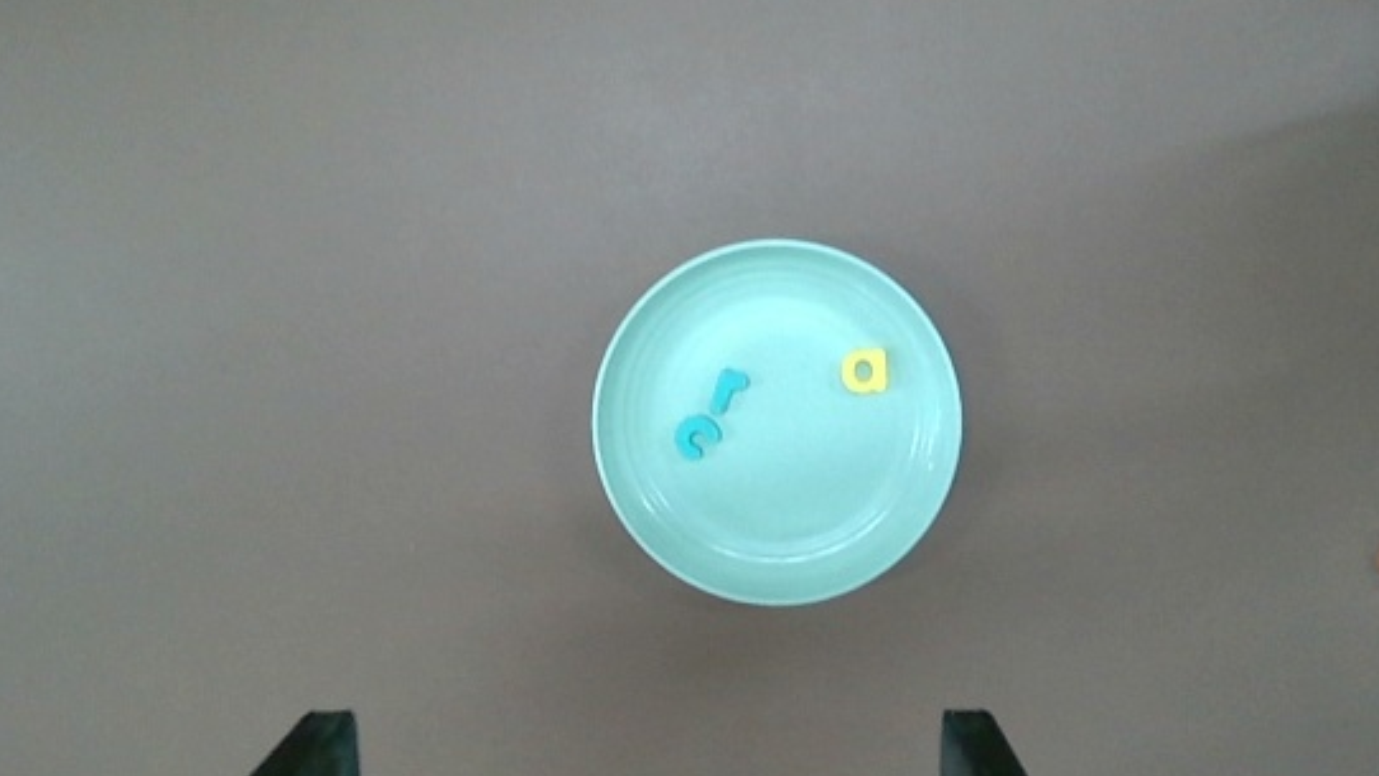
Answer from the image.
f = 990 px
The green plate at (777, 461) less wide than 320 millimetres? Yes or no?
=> Yes.
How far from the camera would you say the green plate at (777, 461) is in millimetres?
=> 548
